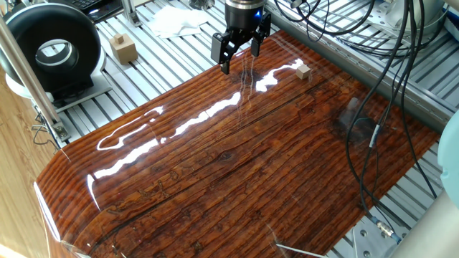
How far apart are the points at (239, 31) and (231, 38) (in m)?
0.020
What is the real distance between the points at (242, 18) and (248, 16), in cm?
1.1
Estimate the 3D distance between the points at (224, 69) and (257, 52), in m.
0.094
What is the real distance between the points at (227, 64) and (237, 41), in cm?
5.3
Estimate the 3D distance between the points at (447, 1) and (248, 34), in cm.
37.7
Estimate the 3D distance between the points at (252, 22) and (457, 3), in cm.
34.3
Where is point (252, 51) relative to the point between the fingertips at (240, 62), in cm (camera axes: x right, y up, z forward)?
2.7, 2.8, 1.8
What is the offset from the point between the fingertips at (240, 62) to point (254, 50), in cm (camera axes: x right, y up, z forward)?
3.3, 2.9, 0.7
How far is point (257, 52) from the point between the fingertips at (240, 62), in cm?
4.5
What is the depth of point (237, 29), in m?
0.644
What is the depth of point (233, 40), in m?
0.662
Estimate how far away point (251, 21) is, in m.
0.620
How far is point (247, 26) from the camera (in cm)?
62.8
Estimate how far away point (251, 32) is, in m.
0.671
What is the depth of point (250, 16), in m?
0.613
